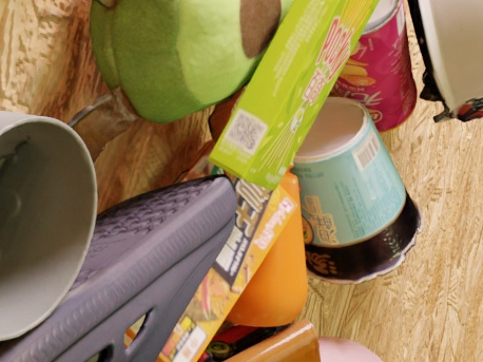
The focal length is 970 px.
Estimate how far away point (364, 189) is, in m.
0.717
